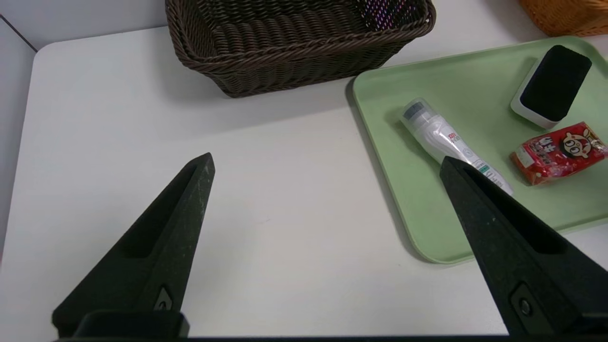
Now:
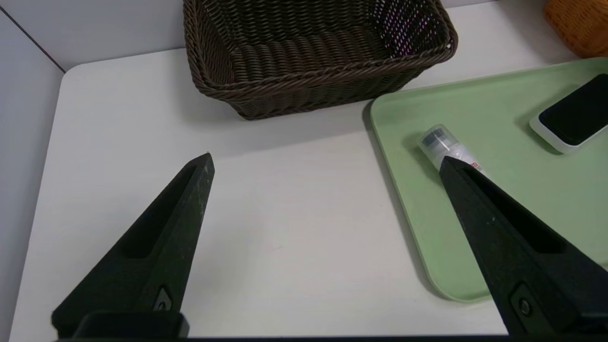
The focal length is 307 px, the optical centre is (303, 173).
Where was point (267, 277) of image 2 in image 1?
[256, 248]
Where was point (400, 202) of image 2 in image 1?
[383, 173]
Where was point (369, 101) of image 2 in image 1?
[352, 78]
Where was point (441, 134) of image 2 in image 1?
[421, 107]
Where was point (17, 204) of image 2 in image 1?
out of view
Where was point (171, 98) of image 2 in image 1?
[152, 77]
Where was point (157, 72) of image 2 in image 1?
[137, 51]
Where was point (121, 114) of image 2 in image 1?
[100, 94]
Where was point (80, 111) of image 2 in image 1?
[56, 91]
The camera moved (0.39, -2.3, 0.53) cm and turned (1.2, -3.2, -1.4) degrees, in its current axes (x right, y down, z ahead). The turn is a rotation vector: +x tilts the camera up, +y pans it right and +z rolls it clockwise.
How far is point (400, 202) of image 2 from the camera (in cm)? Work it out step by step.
In image 1: (383, 173)
Lens distortion: small
Without the rotation = (383, 173) rotated by (-1.2, 3.2, 1.4) degrees = (402, 182)
Disparity in y = 182 − 202 = -20 px
Pixels from centre = 182 − 173 = 9 px
Depth = (focal length × move down − pixels from centre × move ahead) ÷ disparity = (307 × (-2.3) − 9 × 0.53) ÷ (-20) = (-706.1 − 4.77) ÷ (-20) = -710.87 ÷ (-20) = 35.5 cm
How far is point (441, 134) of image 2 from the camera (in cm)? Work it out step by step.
In image 1: (421, 107)
Lens distortion: small
Without the rotation = (421, 107) rotated by (-1.2, 3.2, 1.4) degrees = (442, 115)
Disparity in y = 115 − 134 = -19 px
Pixels from centre = 115 − 173 = -58 px
Depth = (focal length × move down − pixels from centre × move ahead) ÷ disparity = (307 × (-2.3) − (-58) × 0.53) ÷ (-19) = (-706.1 − (-30.74)) ÷ (-19) = -675.36 ÷ (-19) = 35.5 cm
